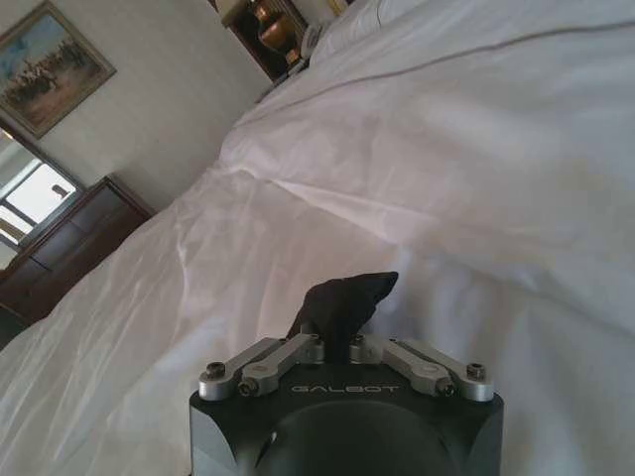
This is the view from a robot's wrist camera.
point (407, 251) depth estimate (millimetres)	325
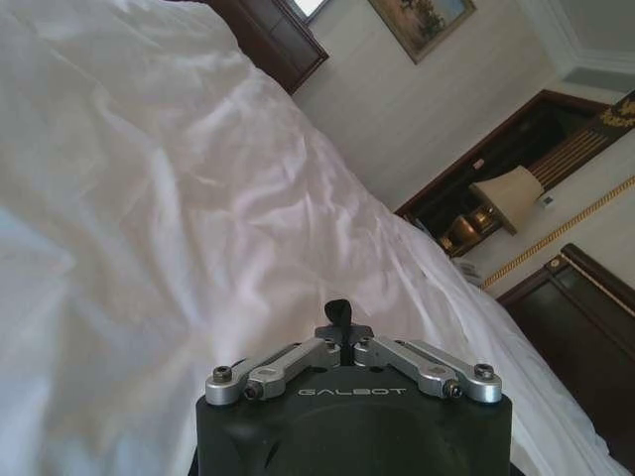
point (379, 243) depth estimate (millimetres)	1010
